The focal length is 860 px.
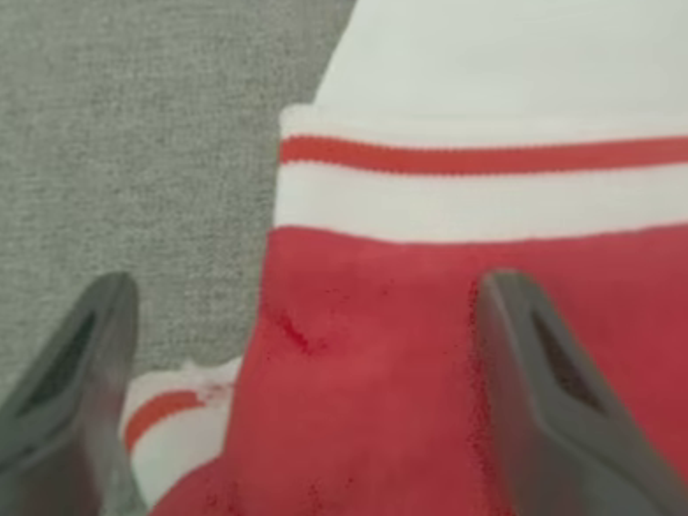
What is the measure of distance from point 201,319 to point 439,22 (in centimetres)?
6.8

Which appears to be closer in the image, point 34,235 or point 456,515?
point 456,515

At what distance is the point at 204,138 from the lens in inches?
5.98

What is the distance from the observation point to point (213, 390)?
0.121 m

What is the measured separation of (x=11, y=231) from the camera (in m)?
0.141

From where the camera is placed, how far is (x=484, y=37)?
0.153 metres

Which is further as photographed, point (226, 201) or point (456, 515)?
point (226, 201)

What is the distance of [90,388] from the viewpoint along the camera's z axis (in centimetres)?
8.7

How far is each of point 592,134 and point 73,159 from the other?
0.289 feet

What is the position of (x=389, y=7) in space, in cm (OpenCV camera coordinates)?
(0.8, -4.5, 15.6)

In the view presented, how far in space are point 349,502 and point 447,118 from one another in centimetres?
6.6

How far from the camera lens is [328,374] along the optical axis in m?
0.118

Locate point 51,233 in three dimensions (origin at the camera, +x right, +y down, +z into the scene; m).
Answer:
(-0.048, -0.004, 0.140)

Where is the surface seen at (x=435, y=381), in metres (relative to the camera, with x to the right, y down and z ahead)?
(0.012, 0.017, 0.118)

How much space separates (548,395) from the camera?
89mm

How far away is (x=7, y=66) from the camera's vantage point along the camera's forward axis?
0.544ft

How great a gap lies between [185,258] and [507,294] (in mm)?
56

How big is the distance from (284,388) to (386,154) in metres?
0.043

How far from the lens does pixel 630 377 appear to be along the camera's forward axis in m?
0.119
